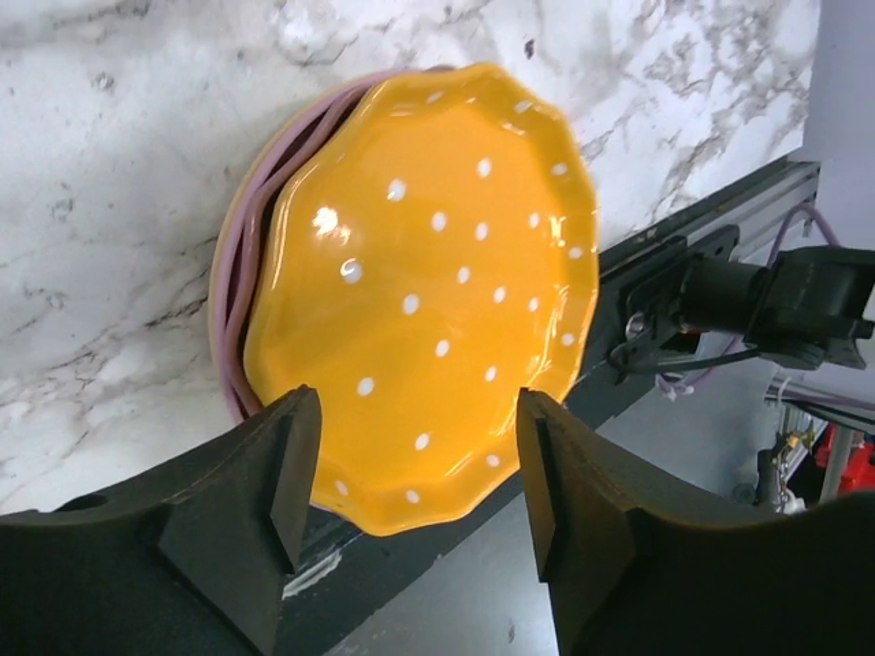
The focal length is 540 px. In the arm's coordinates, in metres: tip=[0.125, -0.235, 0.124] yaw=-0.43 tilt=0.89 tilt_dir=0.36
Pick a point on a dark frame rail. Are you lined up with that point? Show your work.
Dark frame rail: pixel (626, 261)
Going straight down, the gripper lands at: (318, 353)
Error right in the picture ~ 0.300 m
Error up in the picture ~ -0.003 m
Picture right, in the arm's axes = (cos(yaw), sin(yaw)) = (cos(-0.43), sin(-0.43)) = (0.909, -0.417)
Picture up, in the arm's axes = (-sin(yaw), cos(yaw)) = (0.417, 0.909)
Move = error right * picture right + error up * picture up = 0.300 * (0.909, -0.417) + (-0.003) * (0.417, 0.909) = (0.271, -0.128) m
Goal = tip + move = (0.125, -0.235) + (0.271, -0.128) = (0.396, -0.363) m
Distance to move = sqrt(0.271**2 + (-0.128)**2) = 0.300 m
Lined up (within 0.02 m)? 0.300 >= 0.02, so no
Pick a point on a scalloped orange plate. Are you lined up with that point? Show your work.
Scalloped orange plate: pixel (424, 274)
Going straight down, the gripper lands at: (318, 353)
Error right in the picture ~ 0.054 m
Error up in the picture ~ 0.021 m
Picture right, in the arm's axes = (cos(yaw), sin(yaw)) = (cos(-0.43), sin(-0.43)) = (0.909, -0.417)
Picture up, in the arm's axes = (-sin(yaw), cos(yaw)) = (0.417, 0.909)
Move = error right * picture right + error up * picture up = 0.054 * (0.909, -0.417) + 0.021 * (0.417, 0.909) = (0.058, -0.003) m
Goal = tip + move = (0.125, -0.235) + (0.058, -0.003) = (0.183, -0.238) m
Distance to move = sqrt(0.058**2 + (-0.003)**2) = 0.058 m
Lined up (within 0.02 m)? 0.058 >= 0.02, so no
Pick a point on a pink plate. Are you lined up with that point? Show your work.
Pink plate: pixel (235, 274)
Going straight down, the gripper lands at: (318, 353)
Error right in the picture ~ -0.023 m
Error up in the picture ~ 0.030 m
Picture right, in the arm's axes = (cos(yaw), sin(yaw)) = (cos(-0.43), sin(-0.43)) = (0.909, -0.417)
Picture up, in the arm's axes = (-sin(yaw), cos(yaw)) = (0.417, 0.909)
Move = error right * picture right + error up * picture up = -0.023 * (0.909, -0.417) + 0.030 * (0.417, 0.909) = (-0.008, 0.037) m
Goal = tip + move = (0.125, -0.235) + (-0.008, 0.037) = (0.117, -0.198) m
Distance to move = sqrt((-0.008)**2 + 0.037**2) = 0.038 m
Lined up (within 0.02 m)? 0.038 >= 0.02, so no
